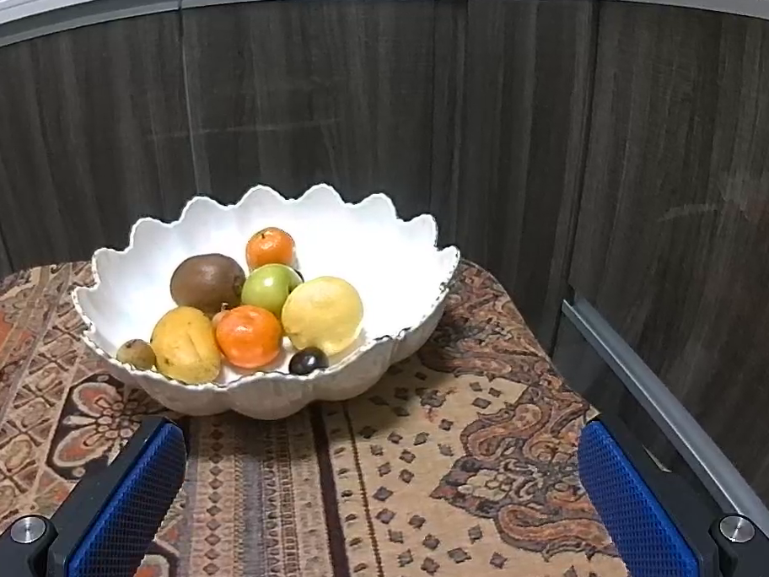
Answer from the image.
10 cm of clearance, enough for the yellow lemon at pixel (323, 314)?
yes
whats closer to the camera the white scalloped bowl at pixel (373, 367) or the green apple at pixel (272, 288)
the white scalloped bowl
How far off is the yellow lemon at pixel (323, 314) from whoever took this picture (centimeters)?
about 34.1 cm
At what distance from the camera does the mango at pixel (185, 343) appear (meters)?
about 0.325 m
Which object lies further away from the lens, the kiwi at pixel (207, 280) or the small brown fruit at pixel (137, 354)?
the kiwi
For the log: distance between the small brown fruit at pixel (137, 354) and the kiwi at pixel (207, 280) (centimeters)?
about 9.1 cm
